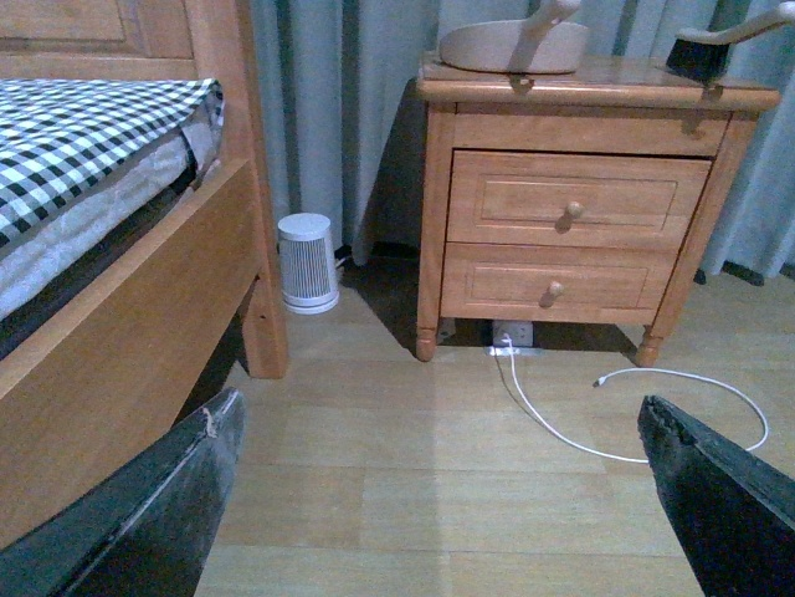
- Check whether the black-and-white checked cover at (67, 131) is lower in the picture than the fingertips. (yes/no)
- No.
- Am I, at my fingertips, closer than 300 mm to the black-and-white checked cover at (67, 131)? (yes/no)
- No.
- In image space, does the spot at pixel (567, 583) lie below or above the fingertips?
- Below.
